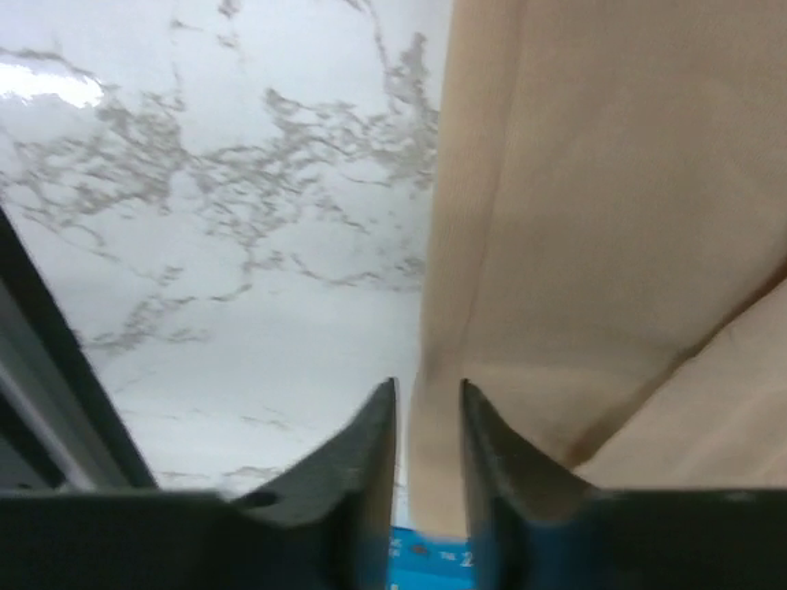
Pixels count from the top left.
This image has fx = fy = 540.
Query: Is the tan cloth at (646, 152) on the gripper's line, within 3cm? Reply YES or NO.
Result: NO.
Query: How far in the gripper's pointing direction does the tan cloth at (646, 152) lie beyond the fingertips? Give it in cm.
Result: 2.1
